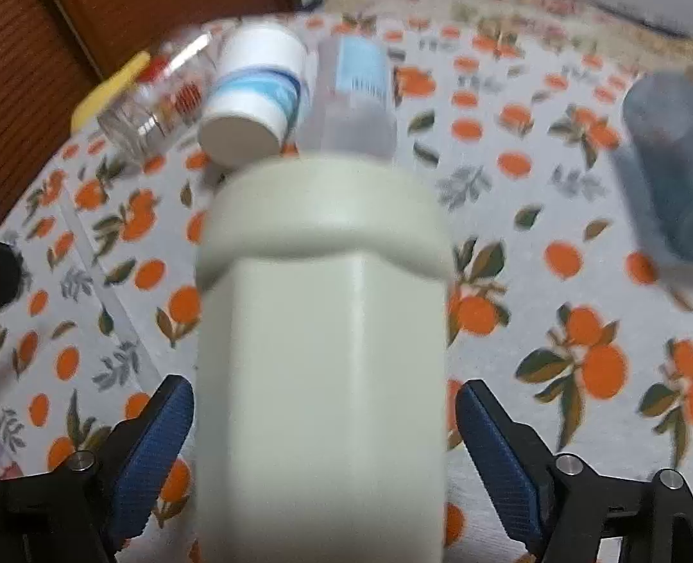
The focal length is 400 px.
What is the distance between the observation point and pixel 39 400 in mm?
176

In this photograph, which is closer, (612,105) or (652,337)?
(652,337)

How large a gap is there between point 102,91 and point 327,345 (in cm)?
64.1

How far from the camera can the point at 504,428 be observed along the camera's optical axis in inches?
3.49

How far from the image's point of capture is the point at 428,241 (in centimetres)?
10.9

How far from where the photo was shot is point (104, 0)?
55.2cm

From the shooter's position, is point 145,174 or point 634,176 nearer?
point 634,176

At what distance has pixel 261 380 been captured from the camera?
0.090 m

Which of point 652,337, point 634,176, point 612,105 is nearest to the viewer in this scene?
point 652,337

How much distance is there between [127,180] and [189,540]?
0.248m

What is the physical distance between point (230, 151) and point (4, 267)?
0.165 meters

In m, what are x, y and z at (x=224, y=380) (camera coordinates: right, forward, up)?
(-0.031, 0.095, -0.025)

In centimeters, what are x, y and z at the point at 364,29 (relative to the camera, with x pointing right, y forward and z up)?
(2.0, 32.2, 24.0)

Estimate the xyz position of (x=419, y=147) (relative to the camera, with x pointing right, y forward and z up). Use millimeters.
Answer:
(45, 227, 81)

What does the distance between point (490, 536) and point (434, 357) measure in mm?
87

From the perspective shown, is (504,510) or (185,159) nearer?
(504,510)

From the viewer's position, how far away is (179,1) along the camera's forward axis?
2.390ft

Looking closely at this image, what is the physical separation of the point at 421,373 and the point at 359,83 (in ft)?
0.498

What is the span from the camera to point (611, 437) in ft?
0.431

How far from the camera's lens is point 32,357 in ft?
0.630

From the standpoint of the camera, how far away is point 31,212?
0.887 ft

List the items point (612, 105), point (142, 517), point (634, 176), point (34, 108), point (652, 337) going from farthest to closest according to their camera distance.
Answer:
point (34, 108) > point (612, 105) > point (634, 176) > point (652, 337) > point (142, 517)
